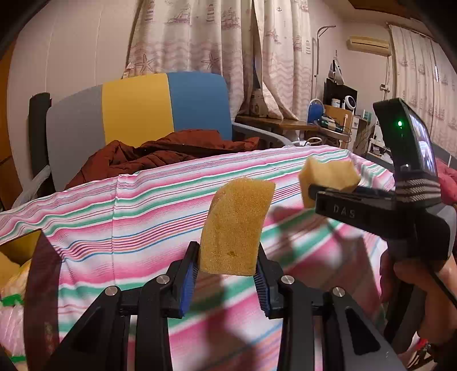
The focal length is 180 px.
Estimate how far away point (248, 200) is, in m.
0.105
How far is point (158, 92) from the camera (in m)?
0.752
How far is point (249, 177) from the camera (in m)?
0.355
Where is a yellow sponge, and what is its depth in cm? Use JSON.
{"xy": [232, 228], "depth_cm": 9.7}
